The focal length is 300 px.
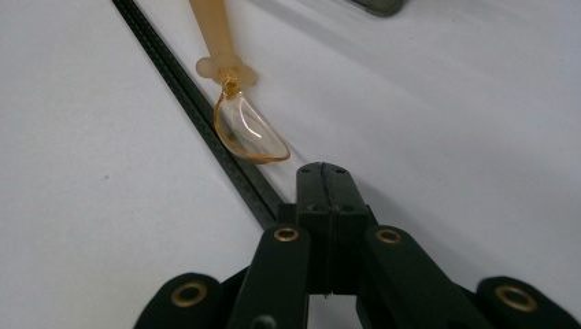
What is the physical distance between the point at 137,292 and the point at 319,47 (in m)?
0.129

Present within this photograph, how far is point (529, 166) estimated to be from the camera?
113mm

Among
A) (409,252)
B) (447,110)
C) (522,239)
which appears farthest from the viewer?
(447,110)

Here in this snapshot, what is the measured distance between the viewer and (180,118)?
0.135 meters

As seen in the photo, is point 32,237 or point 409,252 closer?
point 409,252

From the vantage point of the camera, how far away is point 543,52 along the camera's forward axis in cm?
13.0

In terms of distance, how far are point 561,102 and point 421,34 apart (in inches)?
2.49

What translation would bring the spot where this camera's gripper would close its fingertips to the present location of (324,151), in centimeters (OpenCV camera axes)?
(0.5, -1.2, 1.1)

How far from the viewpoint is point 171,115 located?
136mm

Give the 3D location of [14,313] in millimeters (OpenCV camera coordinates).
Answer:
(-102, 55, 110)

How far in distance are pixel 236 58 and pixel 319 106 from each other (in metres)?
0.049

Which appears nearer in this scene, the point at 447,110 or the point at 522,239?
the point at 522,239

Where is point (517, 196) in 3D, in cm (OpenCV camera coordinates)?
(8.4, 1.2, 10.9)

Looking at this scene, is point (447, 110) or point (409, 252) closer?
point (409, 252)

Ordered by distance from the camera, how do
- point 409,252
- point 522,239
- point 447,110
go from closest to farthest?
point 409,252 → point 522,239 → point 447,110

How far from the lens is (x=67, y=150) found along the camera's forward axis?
0.134 metres

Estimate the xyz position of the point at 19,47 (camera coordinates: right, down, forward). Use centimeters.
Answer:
(-14.7, -6.3, 16.1)

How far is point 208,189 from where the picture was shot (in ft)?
0.400

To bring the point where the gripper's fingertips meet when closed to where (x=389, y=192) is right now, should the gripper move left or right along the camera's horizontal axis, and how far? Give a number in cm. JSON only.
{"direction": "right", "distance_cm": 2.9}

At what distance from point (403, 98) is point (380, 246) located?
3.30 inches

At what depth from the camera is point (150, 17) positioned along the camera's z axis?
0.530ft

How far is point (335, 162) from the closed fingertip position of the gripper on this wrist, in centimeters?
1.5

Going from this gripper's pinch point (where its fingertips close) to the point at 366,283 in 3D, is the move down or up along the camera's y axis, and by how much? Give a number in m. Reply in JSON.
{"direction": "down", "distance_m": 0.021}

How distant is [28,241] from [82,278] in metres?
0.031

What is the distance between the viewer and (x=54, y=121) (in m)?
0.141

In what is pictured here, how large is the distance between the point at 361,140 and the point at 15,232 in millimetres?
147

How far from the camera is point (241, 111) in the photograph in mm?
133
